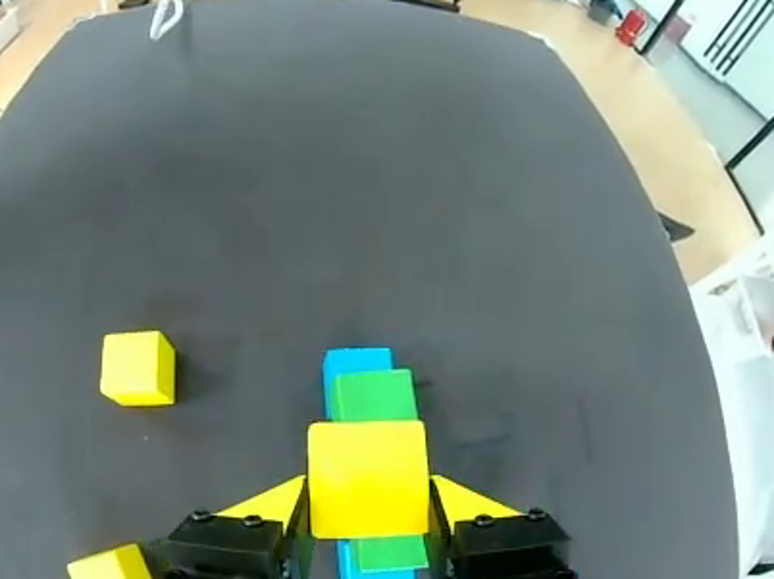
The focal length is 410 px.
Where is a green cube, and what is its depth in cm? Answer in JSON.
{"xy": [378, 395], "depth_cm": 15.4}
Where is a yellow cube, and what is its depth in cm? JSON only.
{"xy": [137, 358], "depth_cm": 16.4}
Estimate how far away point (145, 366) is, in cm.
16.4
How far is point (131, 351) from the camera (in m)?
0.165
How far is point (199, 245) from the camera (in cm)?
22.4
